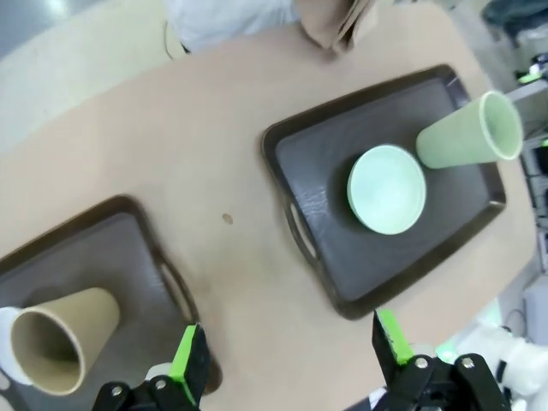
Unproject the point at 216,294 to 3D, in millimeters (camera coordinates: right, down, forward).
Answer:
(-71, 111, 401)

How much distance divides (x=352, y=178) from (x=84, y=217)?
35.7cm

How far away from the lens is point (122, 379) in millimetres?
354

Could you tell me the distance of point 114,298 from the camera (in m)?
0.356

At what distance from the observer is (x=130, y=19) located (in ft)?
3.458

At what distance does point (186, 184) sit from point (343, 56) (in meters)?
0.333

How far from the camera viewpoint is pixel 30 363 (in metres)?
0.198

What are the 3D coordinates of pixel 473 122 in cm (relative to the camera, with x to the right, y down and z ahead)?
(24.8, -11.0, 31.1)

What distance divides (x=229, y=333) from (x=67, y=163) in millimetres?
319

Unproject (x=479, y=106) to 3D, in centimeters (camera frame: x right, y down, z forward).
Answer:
(25.2, -12.7, 30.0)

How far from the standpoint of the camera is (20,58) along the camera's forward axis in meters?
0.936

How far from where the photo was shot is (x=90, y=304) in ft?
0.908

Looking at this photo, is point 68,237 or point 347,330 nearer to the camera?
point 68,237

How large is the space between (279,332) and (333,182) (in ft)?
0.751

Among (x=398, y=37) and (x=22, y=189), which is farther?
(x=398, y=37)

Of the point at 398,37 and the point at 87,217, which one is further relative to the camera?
the point at 398,37

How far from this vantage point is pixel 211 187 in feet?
1.319

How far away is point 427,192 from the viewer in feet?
1.512

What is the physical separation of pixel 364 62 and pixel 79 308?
543mm

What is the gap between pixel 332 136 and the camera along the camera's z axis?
44.6 centimetres

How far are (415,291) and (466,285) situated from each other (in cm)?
12.9
